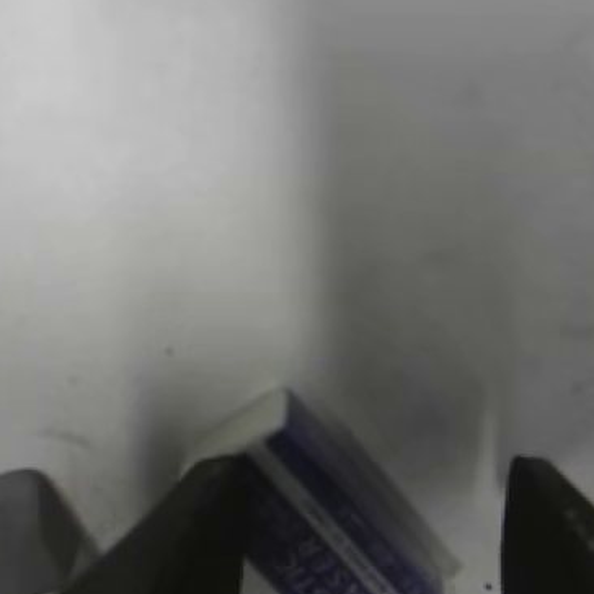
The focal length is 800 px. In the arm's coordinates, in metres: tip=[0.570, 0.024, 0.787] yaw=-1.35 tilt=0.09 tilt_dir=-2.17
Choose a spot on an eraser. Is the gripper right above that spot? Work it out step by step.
Eraser: pixel (343, 552)
Going straight down, the gripper lands at: (366, 513)
Error right in the picture ≈ -0.003 m
Error up in the picture ≈ -0.006 m
Picture right, in the arm's axes = (cos(yaw), sin(yaw)) = (cos(-1.35), sin(-1.35)) = (0.219, -0.976)
Picture up, in the arm's axes = (-sin(yaw), cos(yaw)) = (0.976, 0.219)
Move = error right × picture right + error up × picture up = -0.003 × (0.219, -0.976) + (-0.006) × (0.976, 0.219) = (-0.007, 0.002) m
New position = tip + move = (0.570, 0.024) + (-0.007, 0.002) = (0.563, 0.026) m
Length of the move = √((-0.007)² + 0.002²) = 0.007 m
Lined up (within 0.02 m)? 0.007 < 0.02, so yes
